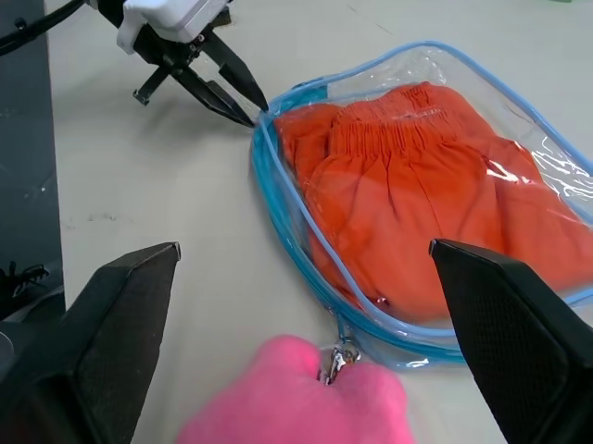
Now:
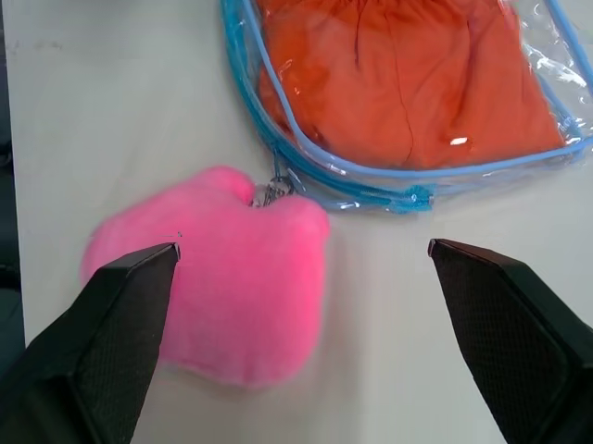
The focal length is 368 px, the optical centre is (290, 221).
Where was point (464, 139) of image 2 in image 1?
hidden
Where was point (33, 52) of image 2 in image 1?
[87, 225]
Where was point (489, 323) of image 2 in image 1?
on the gripper
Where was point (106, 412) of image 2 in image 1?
on the gripper
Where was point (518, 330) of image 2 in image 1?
on the gripper
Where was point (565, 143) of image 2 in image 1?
out of view
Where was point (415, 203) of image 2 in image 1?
hidden
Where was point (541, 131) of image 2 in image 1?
[592, 259]
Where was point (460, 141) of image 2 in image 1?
hidden
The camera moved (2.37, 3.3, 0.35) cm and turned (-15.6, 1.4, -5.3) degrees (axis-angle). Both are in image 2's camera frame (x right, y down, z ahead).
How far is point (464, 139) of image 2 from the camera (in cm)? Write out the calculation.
In image 1: hidden, so can't triangulate
Depth ≈ 20.1 cm
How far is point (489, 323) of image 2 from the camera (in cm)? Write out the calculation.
In image 1: it moves with the camera, so can't triangulate
Depth ≈ 7.4 cm
